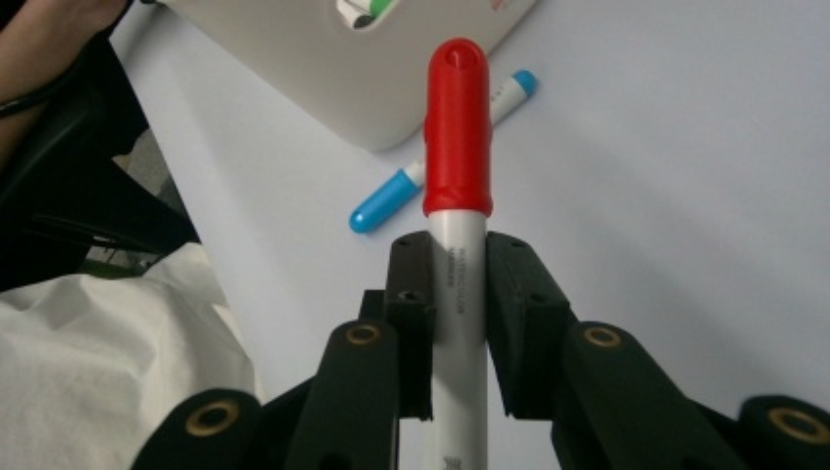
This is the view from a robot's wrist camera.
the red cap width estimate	1.7 centimeters
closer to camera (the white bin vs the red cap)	The red cap
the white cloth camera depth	36.2 centimeters
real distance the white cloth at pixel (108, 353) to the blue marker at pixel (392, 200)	29.9 centimeters
